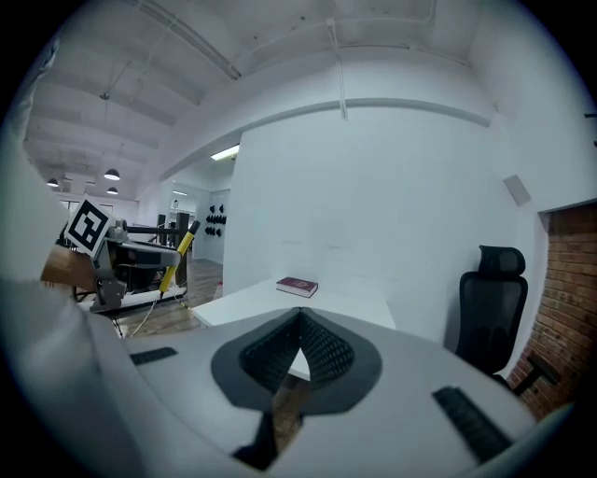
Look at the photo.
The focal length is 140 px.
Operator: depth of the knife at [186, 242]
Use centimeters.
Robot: 21.1 cm
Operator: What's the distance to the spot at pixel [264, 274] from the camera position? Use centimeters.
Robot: 106.6 cm
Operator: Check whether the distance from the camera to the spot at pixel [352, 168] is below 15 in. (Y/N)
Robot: N
